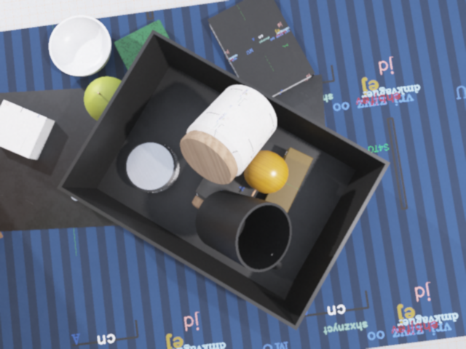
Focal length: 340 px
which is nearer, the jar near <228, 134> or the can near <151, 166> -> The jar
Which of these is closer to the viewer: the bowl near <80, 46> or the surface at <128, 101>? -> The surface at <128, 101>
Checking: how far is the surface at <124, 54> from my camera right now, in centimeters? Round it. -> Approximately 58 centimeters
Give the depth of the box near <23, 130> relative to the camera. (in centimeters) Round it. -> Approximately 57 centimeters
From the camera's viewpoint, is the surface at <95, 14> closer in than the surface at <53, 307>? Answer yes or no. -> No
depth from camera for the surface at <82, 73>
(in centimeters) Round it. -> Approximately 57 centimeters
